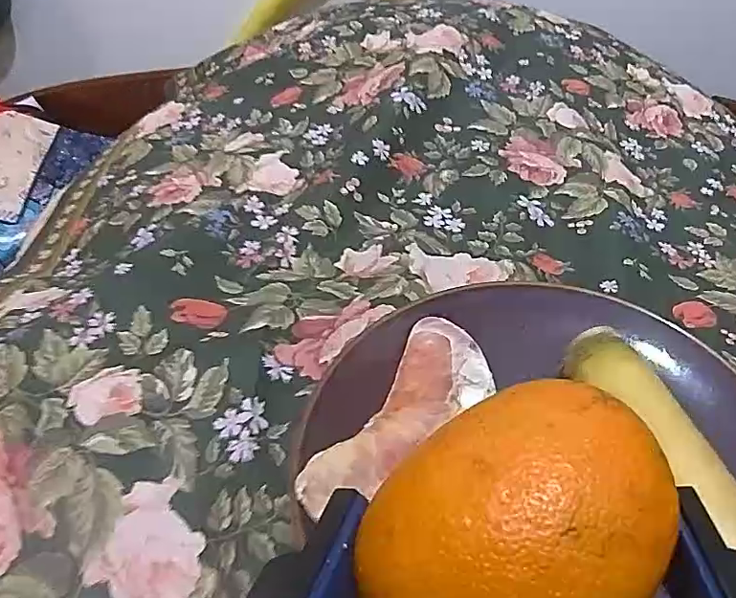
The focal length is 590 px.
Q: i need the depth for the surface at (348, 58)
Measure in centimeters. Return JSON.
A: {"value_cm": 49.1}
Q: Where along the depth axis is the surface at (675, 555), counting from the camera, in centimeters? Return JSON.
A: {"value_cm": 8.7}
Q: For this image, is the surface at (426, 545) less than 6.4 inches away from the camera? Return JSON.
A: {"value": true}
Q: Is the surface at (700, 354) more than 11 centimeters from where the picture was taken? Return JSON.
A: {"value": true}
